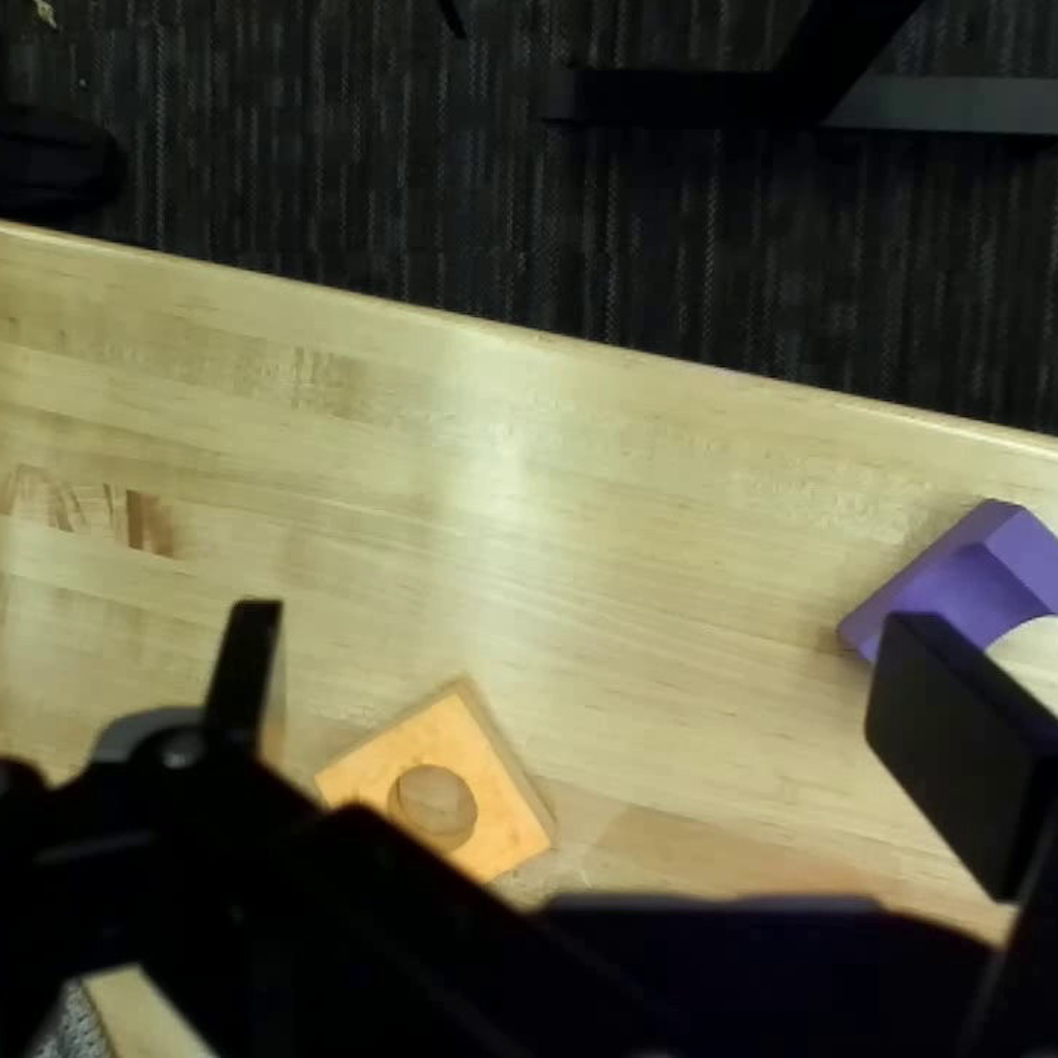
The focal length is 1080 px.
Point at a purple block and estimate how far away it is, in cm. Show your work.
Position in the image: (982, 578)
Edge pixels: (922, 554), (996, 641)
Size in the image = sqrt((996 - 922)^2 + (641 - 554)^2) = 114 px
Physical size: about 4.1 cm
Distance from the camera = focal length * physical size / size in the image = 1080 * 4.1 / 114 = 38.8 cm
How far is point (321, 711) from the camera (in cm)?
48.5
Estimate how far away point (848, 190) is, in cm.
125.3
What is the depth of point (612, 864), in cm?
46.5
